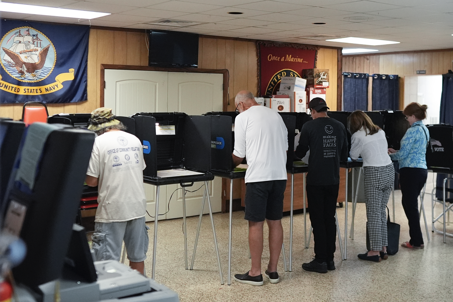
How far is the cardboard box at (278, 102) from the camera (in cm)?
673.8
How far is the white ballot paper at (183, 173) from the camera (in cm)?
364.6
